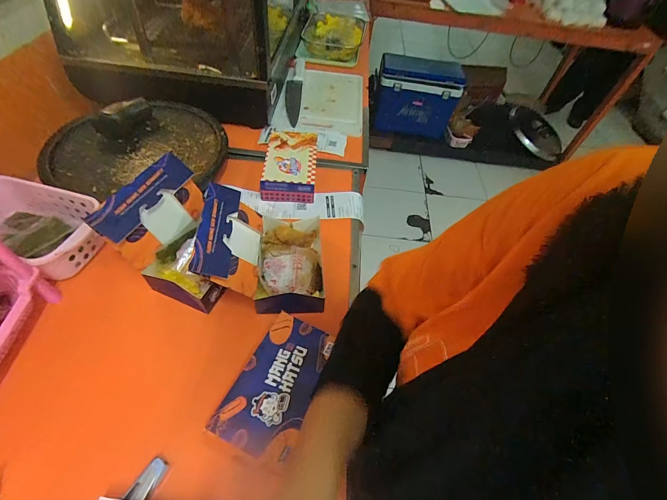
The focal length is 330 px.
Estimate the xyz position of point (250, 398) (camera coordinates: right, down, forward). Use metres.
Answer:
(-0.104, 0.186, 0.407)

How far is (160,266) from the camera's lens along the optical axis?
0.523 m

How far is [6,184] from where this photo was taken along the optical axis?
57.2 cm

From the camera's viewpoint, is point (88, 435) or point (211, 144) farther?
point (211, 144)

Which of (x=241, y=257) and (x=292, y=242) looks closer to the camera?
(x=241, y=257)

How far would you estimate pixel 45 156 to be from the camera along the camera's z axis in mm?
615

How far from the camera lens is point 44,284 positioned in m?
0.508

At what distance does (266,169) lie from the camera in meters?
0.667

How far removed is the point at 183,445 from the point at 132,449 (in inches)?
3.65

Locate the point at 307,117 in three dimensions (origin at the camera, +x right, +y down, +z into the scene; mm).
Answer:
(-74, -369, 904)

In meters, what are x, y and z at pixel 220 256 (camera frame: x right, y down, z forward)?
(-0.163, 0.009, 0.466)

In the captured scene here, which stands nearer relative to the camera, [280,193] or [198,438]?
[198,438]

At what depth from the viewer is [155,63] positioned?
763 mm

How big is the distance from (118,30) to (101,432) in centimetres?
79.5

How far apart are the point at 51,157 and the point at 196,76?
0.345 metres

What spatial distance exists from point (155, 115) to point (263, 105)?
25.3 centimetres

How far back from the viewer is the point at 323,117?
927 mm

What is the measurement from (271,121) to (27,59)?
0.528 m

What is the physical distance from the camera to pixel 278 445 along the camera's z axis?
377 mm

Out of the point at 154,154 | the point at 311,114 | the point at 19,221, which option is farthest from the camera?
the point at 311,114

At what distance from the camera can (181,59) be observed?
2.492ft

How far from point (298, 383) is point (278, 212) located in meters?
0.360

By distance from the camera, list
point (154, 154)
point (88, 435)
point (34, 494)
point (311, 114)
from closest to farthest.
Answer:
point (34, 494)
point (88, 435)
point (154, 154)
point (311, 114)
